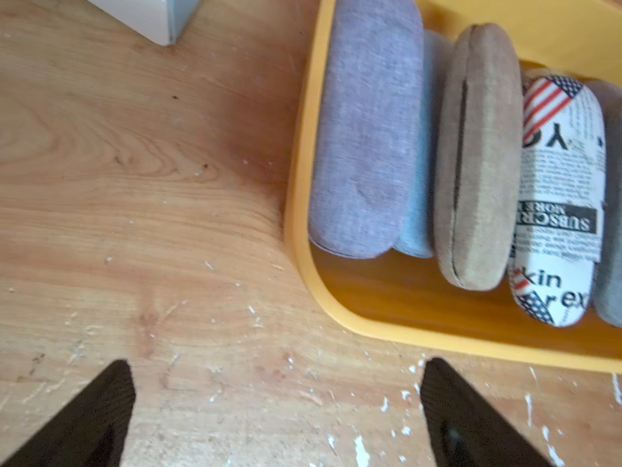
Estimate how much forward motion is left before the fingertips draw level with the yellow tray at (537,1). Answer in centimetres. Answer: Roughly 22.1 centimetres ahead of the tips.
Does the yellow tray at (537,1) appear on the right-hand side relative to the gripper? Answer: yes
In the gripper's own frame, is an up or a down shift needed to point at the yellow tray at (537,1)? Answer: It's up.
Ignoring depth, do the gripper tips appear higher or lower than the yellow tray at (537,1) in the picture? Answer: The gripper tips are lower in the picture.
